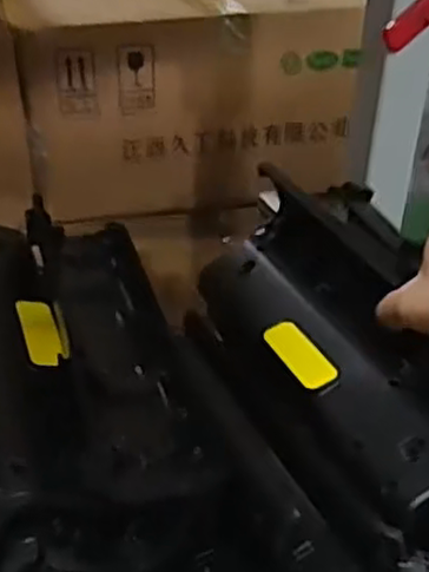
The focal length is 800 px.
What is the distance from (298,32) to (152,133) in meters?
0.222

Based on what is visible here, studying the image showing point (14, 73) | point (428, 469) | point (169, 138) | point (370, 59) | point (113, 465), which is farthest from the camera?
point (169, 138)

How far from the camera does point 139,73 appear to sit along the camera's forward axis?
3.353 ft

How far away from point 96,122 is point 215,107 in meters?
0.158

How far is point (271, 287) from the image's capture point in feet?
1.763

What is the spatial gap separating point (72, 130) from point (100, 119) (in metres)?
0.039

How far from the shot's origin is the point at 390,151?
0.631 meters

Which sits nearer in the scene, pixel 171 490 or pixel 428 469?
pixel 171 490

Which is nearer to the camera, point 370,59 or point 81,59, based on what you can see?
point 370,59

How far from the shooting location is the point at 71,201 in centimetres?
109.6

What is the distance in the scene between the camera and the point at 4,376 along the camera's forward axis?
0.416 meters

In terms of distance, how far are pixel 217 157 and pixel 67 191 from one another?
0.674ft

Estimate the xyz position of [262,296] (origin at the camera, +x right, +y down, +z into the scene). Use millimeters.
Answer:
(31, 7, 532)

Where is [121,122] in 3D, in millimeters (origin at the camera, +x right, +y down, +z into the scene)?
(-120, -209, 1052)

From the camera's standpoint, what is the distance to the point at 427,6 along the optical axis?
0.572m

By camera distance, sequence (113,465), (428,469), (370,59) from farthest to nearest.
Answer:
(370,59)
(428,469)
(113,465)

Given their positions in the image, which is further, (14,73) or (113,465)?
(14,73)

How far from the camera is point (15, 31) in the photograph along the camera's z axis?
953 mm

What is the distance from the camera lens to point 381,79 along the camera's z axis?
1.960ft

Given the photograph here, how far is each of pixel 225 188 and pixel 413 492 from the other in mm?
750

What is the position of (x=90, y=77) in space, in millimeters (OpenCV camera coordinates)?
(-154, -254, 1008)

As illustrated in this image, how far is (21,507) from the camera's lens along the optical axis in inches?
13.80

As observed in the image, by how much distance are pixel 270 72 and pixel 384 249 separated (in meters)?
0.588
